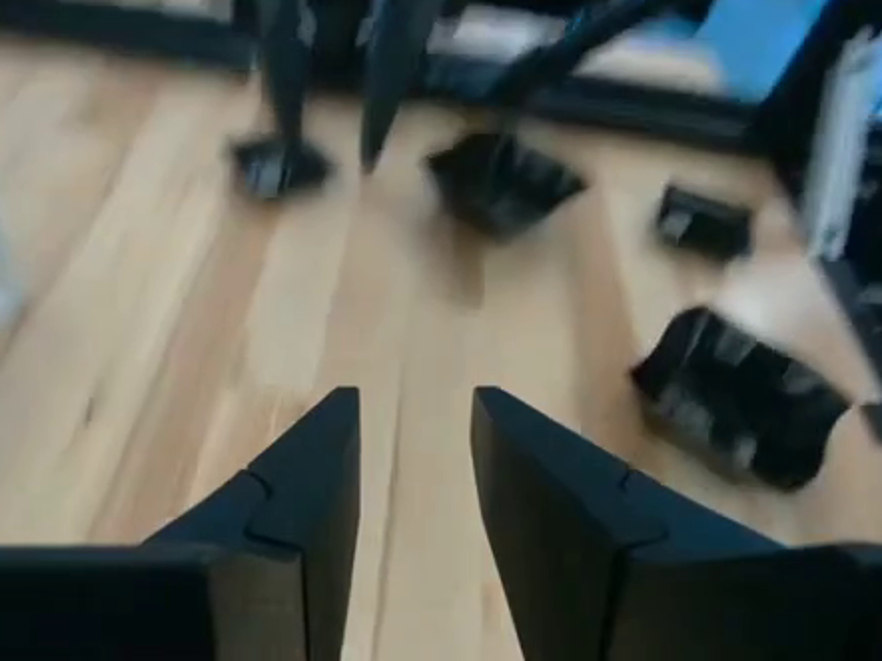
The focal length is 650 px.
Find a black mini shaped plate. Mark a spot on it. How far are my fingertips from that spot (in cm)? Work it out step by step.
Where the fingertips would meet: pixel (421, 421), depth ~ 11.0 cm
Black mini shaped plate: pixel (501, 182), depth ~ 44.3 cm
Forward = object depth - fingertip depth = 44.3 - 11.0 = 33.3 cm
Right of the fingertips ~ 8.6 cm
Down from the fingertips ~ -10.5 cm
Straight-line distance = sqrt(forward**2 + right**2 + down**2) = sqrt(33.3**2 + 8.6**2 + (-10.5)**2) = 36.0 cm
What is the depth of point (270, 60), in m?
0.19
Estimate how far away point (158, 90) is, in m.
0.50
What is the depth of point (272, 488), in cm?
7.0
